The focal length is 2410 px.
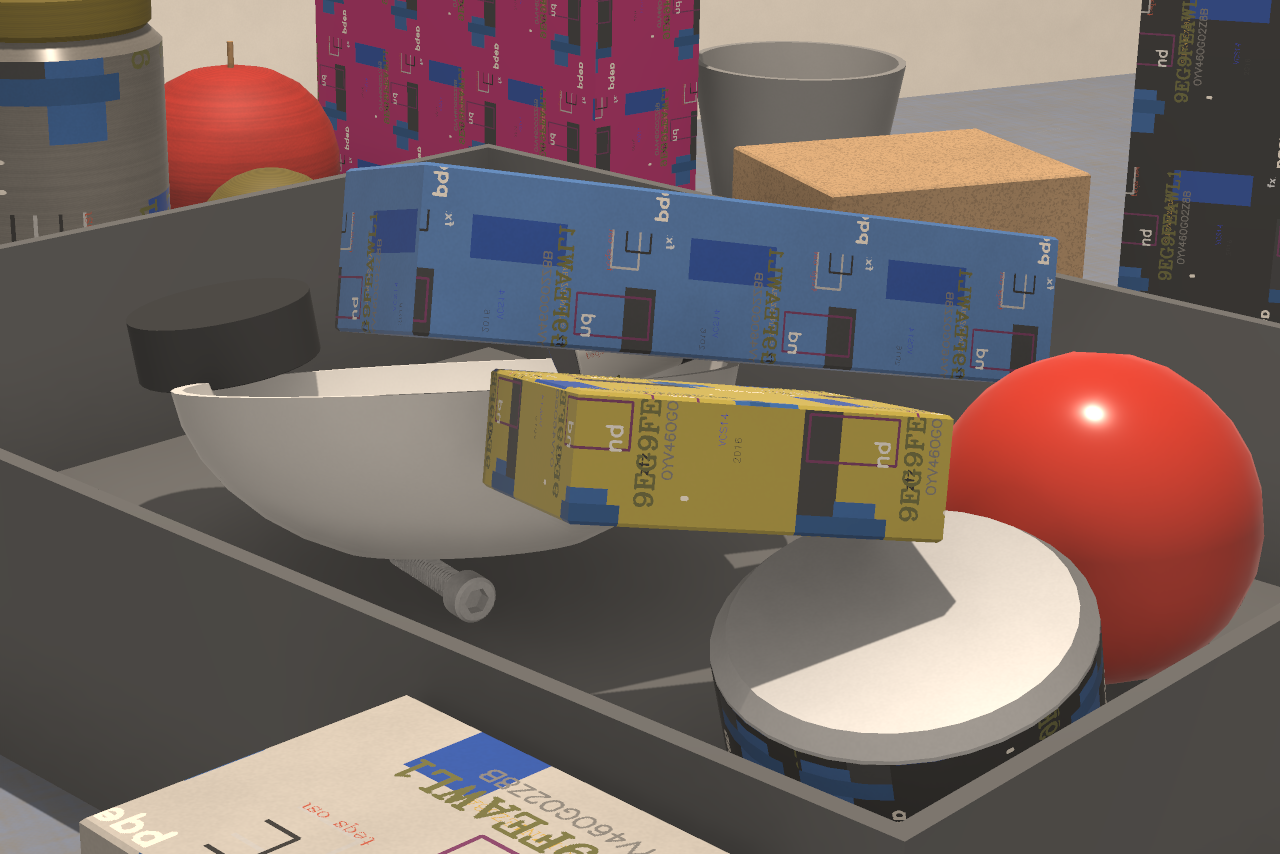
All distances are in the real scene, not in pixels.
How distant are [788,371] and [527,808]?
374 mm

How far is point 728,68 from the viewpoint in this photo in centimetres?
102.1

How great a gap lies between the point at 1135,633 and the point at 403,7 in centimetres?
53.4

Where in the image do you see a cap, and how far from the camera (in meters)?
(224, 334), 0.650 meters

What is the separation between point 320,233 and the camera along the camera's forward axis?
78.4 cm

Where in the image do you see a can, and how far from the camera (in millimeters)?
[905, 660], 511 millimeters

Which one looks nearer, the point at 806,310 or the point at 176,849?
the point at 176,849

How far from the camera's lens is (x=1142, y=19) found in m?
0.78

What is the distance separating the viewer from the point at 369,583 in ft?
2.13

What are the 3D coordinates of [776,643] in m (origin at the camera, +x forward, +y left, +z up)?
(0.523, -0.030, -0.047)

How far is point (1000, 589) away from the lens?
52.6 cm

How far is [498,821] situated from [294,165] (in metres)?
0.57

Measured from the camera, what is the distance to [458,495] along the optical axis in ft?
1.89

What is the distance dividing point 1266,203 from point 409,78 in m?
0.38

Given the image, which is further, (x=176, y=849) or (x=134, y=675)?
(x=134, y=675)

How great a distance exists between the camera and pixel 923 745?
49.1 centimetres

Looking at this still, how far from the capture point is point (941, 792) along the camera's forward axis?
496mm

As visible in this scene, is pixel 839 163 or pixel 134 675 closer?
pixel 134 675

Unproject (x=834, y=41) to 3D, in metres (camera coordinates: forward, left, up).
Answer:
(1.352, -0.109, 0.216)
